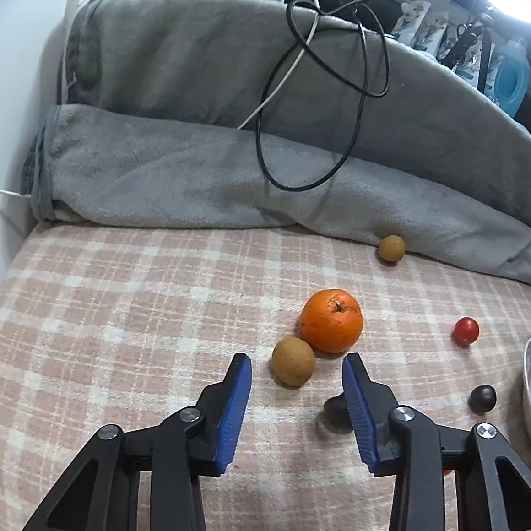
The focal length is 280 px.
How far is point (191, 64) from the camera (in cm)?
17.1
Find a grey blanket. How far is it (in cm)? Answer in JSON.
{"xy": [95, 164], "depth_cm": 17.0}
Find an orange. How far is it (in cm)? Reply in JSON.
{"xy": [331, 322], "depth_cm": 16.4}
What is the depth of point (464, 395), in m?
0.187
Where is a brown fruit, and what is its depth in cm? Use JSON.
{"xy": [293, 359], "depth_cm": 15.2}
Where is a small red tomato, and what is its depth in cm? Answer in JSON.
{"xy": [466, 330], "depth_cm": 21.3}
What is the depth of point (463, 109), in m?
0.214
